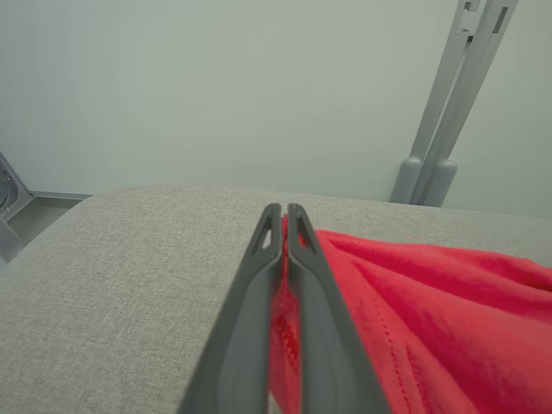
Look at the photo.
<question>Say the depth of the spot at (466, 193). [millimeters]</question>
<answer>571</answer>
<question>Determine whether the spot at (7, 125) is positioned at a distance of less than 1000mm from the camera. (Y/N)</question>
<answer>Y</answer>
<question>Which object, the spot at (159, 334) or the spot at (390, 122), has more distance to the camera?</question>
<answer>spot at (390, 122)</answer>
